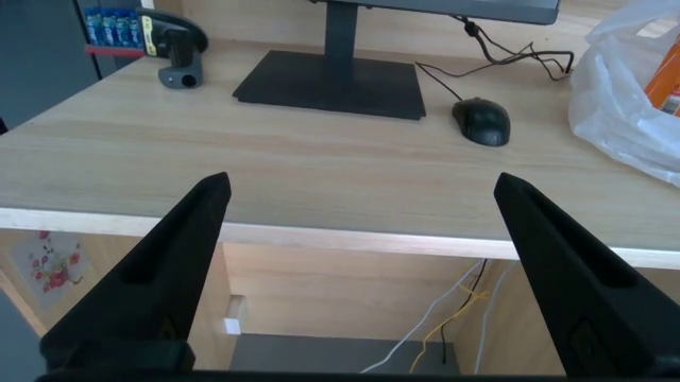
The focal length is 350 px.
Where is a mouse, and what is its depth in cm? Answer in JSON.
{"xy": [480, 116], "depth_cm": 37.9}
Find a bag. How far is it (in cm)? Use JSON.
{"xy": [617, 121], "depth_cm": 35.4}
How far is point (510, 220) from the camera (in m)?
0.124
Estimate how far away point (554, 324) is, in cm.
9.7
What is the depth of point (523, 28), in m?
0.625
